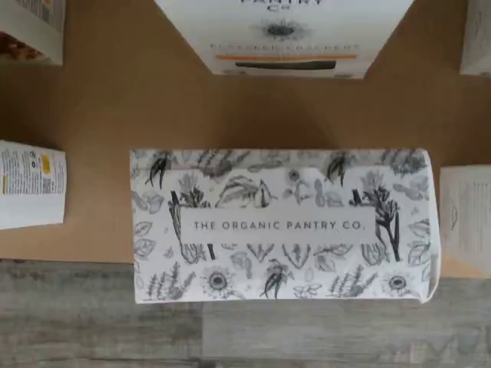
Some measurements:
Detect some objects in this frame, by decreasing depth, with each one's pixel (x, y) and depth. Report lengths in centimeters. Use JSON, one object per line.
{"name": "white box", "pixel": [31, 31], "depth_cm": 33.6}
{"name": "white box", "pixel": [33, 180], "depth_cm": 32.6}
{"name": "white box", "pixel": [327, 38], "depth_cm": 27.0}
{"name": "white patterned box", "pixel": [209, 225], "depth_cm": 18.5}

